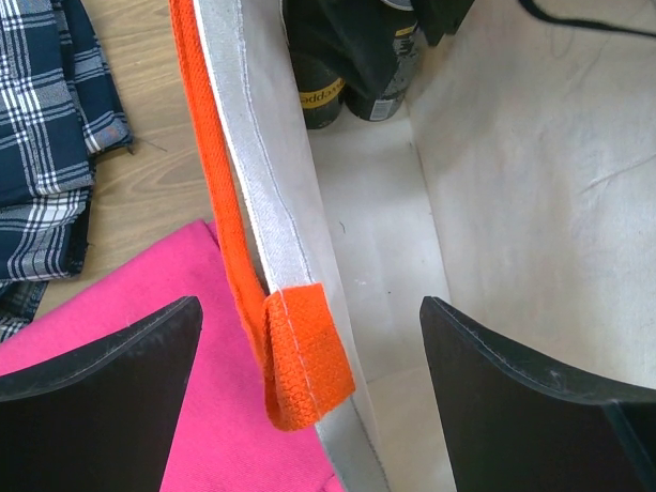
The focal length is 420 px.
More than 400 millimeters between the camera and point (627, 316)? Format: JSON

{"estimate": false}

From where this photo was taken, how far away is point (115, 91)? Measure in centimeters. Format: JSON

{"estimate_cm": 37.8}

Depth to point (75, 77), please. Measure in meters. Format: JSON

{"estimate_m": 0.367}

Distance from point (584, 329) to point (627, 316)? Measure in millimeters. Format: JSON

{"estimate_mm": 32}

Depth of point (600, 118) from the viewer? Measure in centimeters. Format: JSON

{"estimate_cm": 19.7}

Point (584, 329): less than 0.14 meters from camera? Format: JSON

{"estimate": false}

